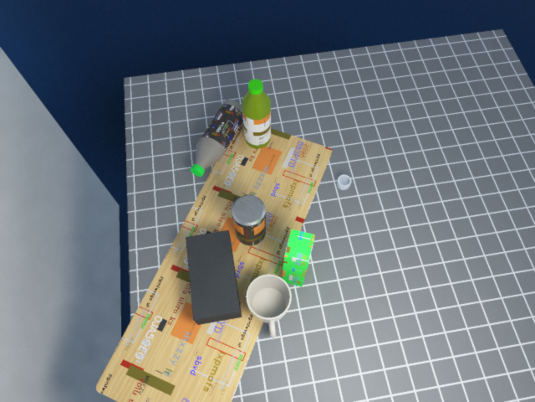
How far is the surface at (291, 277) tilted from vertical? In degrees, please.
0°

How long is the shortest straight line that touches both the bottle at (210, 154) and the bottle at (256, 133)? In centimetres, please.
1.2 cm

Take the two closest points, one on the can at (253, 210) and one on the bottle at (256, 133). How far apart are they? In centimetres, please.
18.3 cm

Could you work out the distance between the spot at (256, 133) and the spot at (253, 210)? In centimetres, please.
22.7 cm

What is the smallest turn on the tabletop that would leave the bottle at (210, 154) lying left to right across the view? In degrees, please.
65°

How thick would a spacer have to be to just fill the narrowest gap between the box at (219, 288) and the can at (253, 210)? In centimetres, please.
1.3 cm

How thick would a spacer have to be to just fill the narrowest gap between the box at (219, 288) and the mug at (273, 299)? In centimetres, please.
1.6 cm

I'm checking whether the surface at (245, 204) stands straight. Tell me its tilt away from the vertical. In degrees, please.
90°

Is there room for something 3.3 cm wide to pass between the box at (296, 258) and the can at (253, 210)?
yes

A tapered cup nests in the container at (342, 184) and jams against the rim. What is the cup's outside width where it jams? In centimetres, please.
2.4 cm

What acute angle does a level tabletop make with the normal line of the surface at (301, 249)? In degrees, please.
90°

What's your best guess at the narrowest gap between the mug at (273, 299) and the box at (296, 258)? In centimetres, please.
1.3 cm

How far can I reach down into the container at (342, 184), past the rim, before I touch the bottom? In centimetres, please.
1.4 cm

